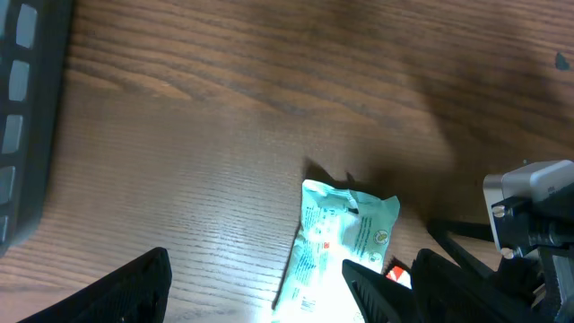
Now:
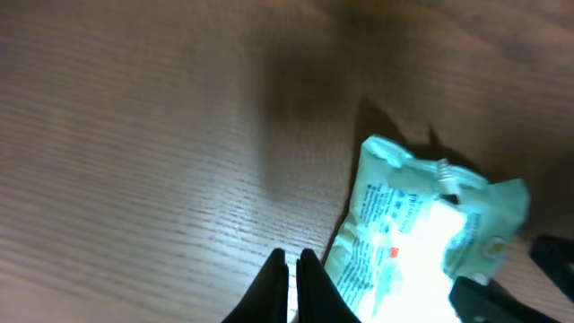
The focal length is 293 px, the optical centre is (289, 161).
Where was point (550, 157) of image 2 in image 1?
[418, 180]
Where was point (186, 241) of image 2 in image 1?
[203, 252]
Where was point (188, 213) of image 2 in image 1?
[203, 234]
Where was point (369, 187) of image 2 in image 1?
[307, 208]
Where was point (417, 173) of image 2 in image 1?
[336, 197]
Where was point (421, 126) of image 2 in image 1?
[340, 170]
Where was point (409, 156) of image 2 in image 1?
[332, 188]
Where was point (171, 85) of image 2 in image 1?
[189, 157]
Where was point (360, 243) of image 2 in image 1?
[306, 241]
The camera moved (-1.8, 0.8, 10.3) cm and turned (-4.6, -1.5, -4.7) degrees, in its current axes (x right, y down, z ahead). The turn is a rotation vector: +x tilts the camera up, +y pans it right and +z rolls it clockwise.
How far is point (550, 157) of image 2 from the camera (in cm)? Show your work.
Match in image 1: (418, 180)
Lens distortion: small
Without the rotation = (418, 180) rotated by (4.6, 1.5, 4.7) degrees = (426, 167)
Disparity in x = 426 − 550 = -124 px
Pixels from centre = 426 − 289 = 137 px
Depth = (focal length × move right − pixels from centre × move ahead) / disparity = (293 × (-1.8) − 137 × 10.3) / (-124) = (-527.4 − 1411.1) / (-124) = -1938.5 / (-124) = 15.6 cm
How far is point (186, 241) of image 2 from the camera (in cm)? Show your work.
Match in image 1: (203, 252)
Lens distortion: small
Without the rotation = (203, 252) rotated by (4.6, 1.5, 4.7) degrees = (207, 219)
Disparity in y = 219 − 241 = -22 px
Pixels from centre = 219 − 161 = 58 px
Depth = (focal length × move down − pixels from centre × move ahead) / disparity = (293 × 0.8 − 58 × 10.3) / (-22) = (234.4 − 597.4) / (-22) = -363 / (-22) = 16.5 cm
